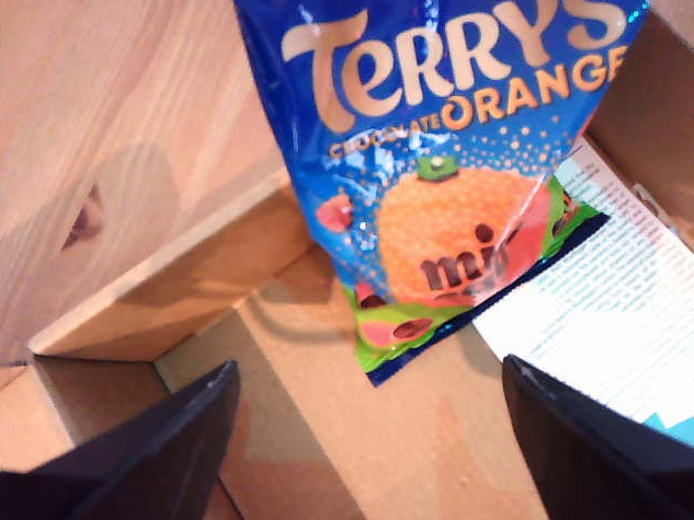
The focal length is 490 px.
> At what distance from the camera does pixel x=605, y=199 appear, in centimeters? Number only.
18.1
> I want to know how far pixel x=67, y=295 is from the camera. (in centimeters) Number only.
19.6
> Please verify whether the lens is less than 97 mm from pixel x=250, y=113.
no
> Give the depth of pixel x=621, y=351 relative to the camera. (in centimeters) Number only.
17.0
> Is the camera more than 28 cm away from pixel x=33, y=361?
no
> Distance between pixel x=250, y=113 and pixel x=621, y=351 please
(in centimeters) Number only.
16.7
